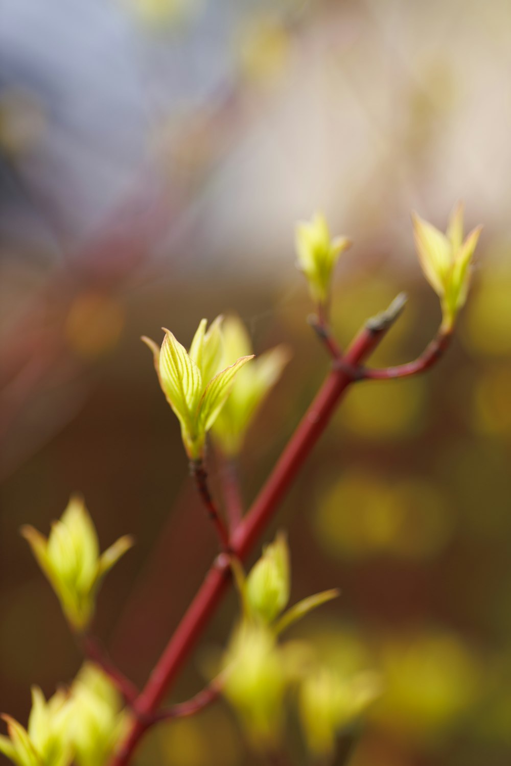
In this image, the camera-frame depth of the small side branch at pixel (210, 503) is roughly 170 millimetres.
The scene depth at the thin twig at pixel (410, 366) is 177 millimetres.
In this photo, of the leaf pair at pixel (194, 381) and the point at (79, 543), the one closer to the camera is the leaf pair at pixel (194, 381).
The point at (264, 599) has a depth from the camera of 186 millimetres.
